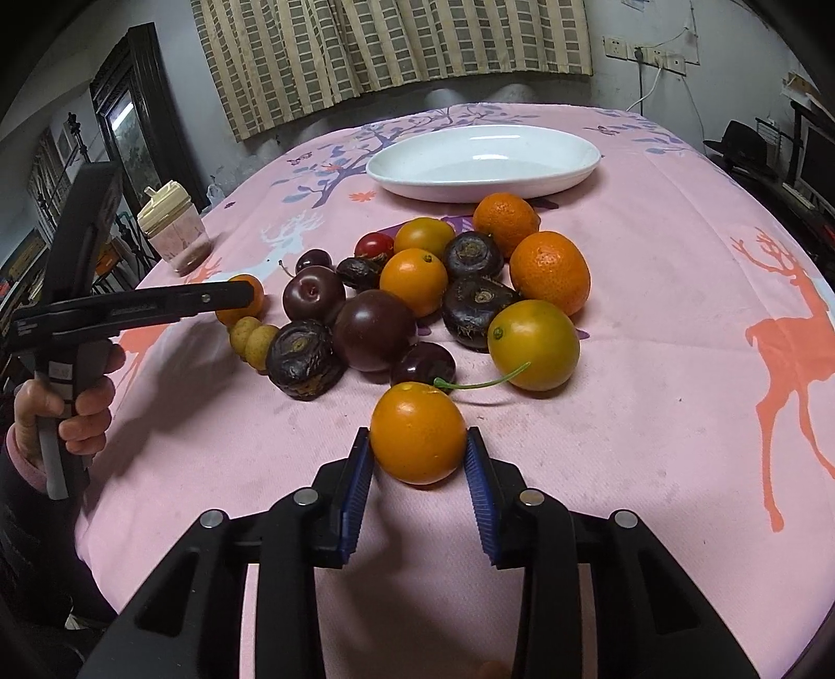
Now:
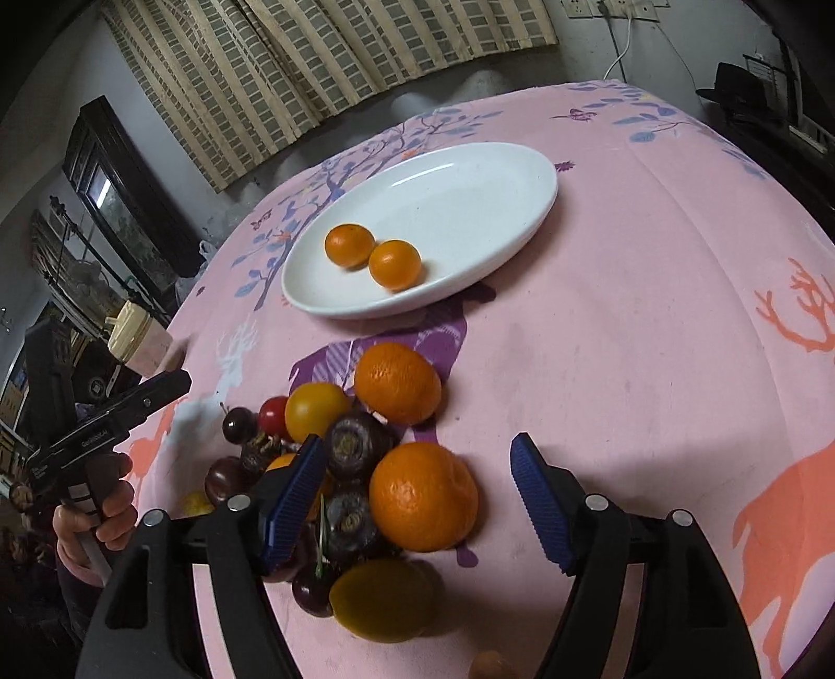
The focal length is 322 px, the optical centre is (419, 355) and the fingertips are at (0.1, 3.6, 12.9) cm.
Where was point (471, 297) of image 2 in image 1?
[539, 205]
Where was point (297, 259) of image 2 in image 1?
[382, 159]
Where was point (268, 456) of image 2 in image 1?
[378, 263]
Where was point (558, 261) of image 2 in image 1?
[597, 197]
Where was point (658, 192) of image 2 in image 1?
[663, 180]
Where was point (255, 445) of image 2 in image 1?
[360, 257]
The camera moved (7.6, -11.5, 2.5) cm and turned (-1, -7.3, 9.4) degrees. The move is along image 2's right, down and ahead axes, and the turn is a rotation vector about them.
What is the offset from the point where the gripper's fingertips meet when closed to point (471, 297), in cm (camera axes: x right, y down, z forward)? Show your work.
In image 1: (539, 205)
Lens distortion: too large to triangulate
Depth by eye ≈ 20.2 cm
Right of the camera = (x − centre x) × depth / focal length = (471 − 419) × 20.2 / 322 = 3.3 cm
Down from the camera = (y − centre y) × depth / focal length = (297 − 355) × 20.2 / 322 = -3.6 cm
Offset = (right, down, depth) − fingertips = (3.3, -3.6, 20.2) − (0.1, 3.6, 12.9) = (3.2, -7.2, 7.3) cm
Is that point where the fingertips would close? no
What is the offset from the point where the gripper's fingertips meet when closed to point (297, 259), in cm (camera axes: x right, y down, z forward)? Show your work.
In image 1: (382, 159)
Lens distortion: too large to triangulate
Depth by eye ≈ 29.3 cm
Right of the camera ≈ -12.1 cm
Down from the camera ≈ -9.6 cm
Offset = (right, down, depth) − fingertips = (-12.1, -9.6, 29.3) − (0.1, 3.6, 12.9) = (-12.2, -13.2, 16.4) cm
Is that point where the fingertips would close? no
